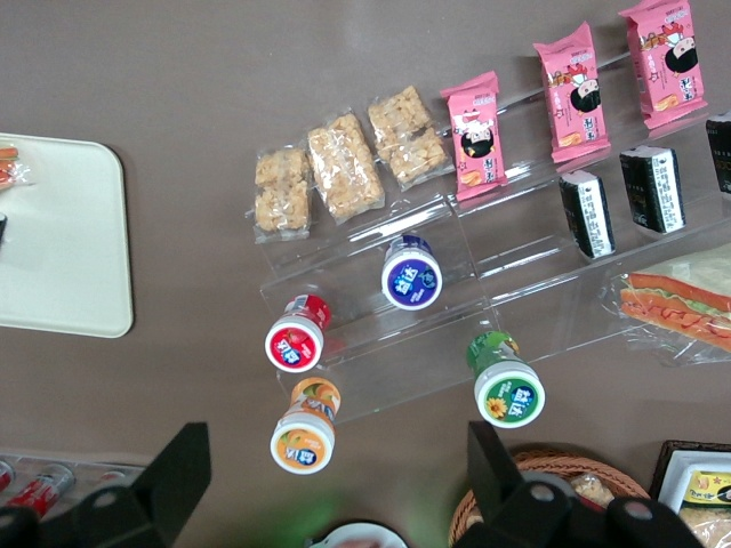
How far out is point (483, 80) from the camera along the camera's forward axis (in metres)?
0.451

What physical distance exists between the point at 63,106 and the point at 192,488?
586mm

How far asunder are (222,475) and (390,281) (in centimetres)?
48.7

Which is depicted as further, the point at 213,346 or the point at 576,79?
the point at 213,346

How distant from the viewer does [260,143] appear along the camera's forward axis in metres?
0.532

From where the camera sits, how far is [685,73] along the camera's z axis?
1.404 ft

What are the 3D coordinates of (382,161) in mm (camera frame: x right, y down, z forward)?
(13, -129, 503)

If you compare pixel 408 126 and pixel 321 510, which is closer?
pixel 408 126

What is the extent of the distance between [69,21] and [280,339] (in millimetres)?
451

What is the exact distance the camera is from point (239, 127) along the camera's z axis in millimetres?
528

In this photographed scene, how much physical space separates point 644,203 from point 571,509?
0.393m

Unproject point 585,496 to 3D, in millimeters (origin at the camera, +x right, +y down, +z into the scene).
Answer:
(293, 302, 594)

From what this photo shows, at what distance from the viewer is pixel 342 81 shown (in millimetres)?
506

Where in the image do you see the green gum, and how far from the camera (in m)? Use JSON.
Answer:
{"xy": [503, 377], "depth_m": 0.354}

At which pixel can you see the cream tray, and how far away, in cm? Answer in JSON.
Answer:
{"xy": [69, 274], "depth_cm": 59.6}

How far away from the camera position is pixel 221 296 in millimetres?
595

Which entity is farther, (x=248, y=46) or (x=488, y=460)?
(x=248, y=46)

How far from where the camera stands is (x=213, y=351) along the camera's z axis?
0.619 metres

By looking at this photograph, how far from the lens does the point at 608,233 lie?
40.1 centimetres
